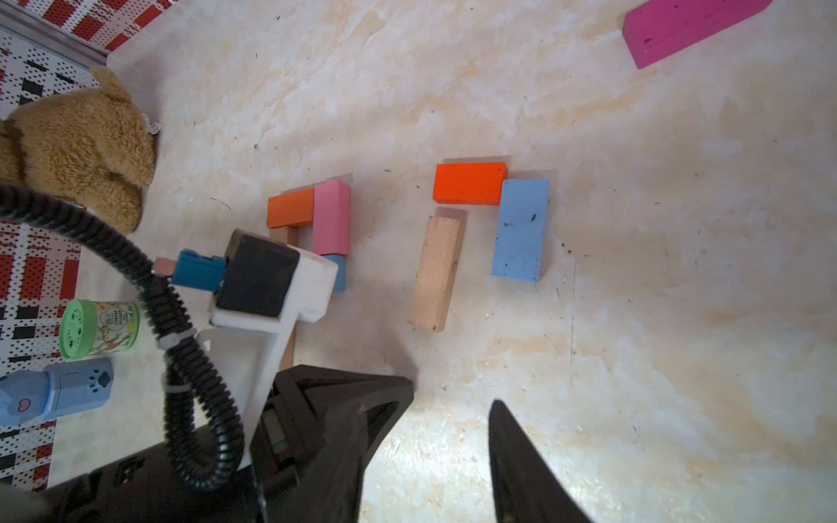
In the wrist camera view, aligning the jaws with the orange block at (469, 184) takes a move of 3.2 cm right and 3.8 cm up.
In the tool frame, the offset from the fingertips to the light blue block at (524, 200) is 6.5 cm right, 3.4 cm up and 12.1 cm forward.
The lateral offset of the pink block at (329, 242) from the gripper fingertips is 8.0 cm left.
